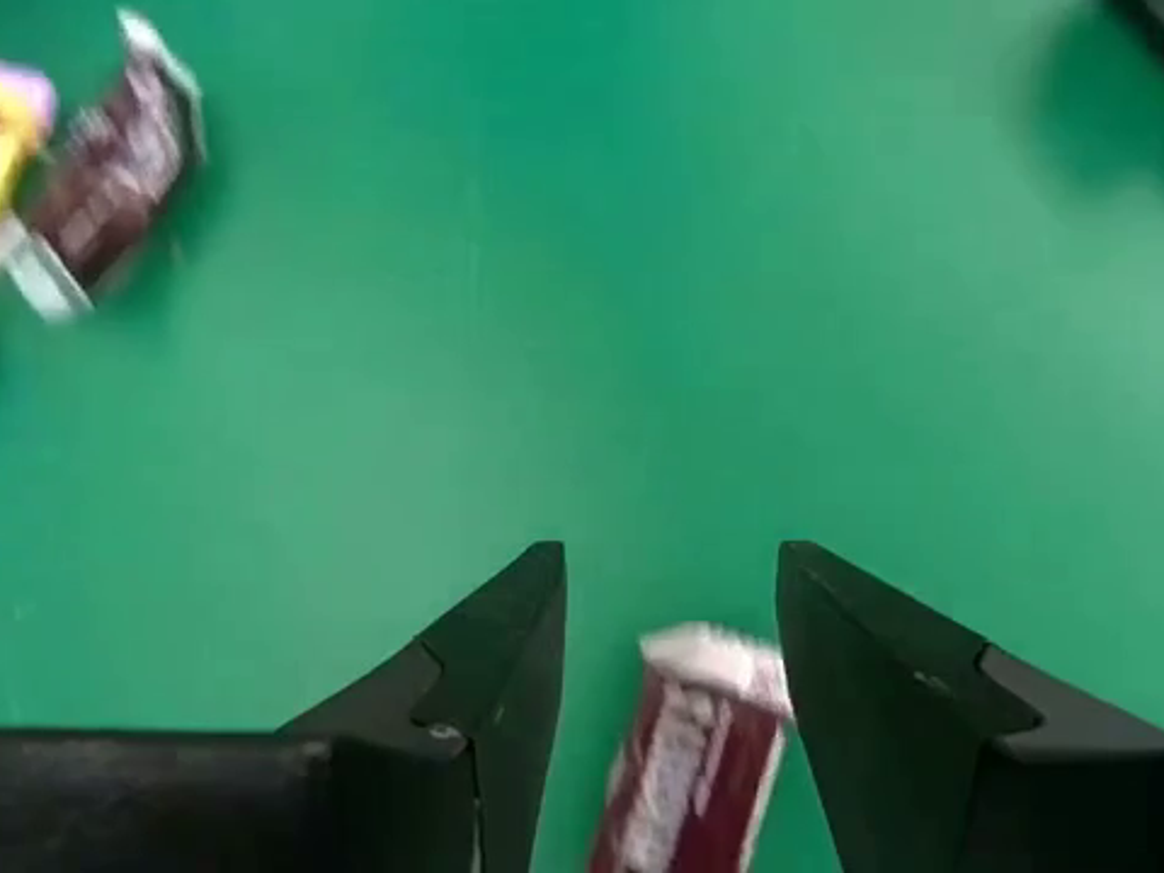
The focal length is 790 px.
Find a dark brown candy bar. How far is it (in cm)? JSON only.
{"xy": [137, 137], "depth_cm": 18.7}
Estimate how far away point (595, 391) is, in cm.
17.6
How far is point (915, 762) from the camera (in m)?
0.07
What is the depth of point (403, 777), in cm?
4.6
